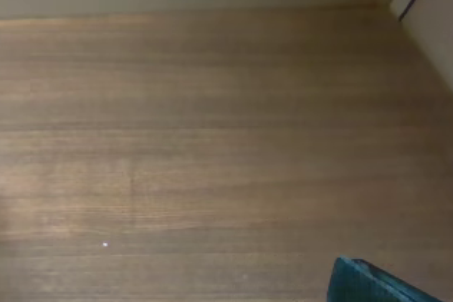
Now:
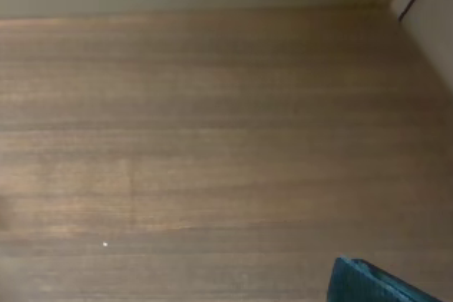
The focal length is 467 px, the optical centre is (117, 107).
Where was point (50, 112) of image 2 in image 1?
[50, 112]
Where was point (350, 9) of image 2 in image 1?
[350, 8]
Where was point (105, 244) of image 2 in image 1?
[105, 244]
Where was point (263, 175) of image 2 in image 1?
[263, 175]
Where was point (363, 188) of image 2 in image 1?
[363, 188]
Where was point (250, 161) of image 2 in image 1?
[250, 161]
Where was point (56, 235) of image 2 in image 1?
[56, 235]
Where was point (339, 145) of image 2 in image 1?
[339, 145]
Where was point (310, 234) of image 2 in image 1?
[310, 234]
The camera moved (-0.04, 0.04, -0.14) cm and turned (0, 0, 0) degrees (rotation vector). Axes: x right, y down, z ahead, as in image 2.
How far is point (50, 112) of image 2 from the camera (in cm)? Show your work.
Match in image 1: (50, 112)
Lens distortion: small
Corrected for the turn = (50, 112) rotated by (0, 0, 0) degrees = (50, 112)
Parallax in x = 50 - 50 = 0 px, too small to triangulate
Depth by eye: about 63.3 cm
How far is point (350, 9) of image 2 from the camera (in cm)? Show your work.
Match in image 1: (350, 8)
Lens distortion: small
Corrected for the turn = (350, 8) rotated by (0, 0, 0) degrees = (350, 8)
Parallax in y = 8 - 9 = -1 px, too small to triangulate
Depth by eye: about 80.0 cm
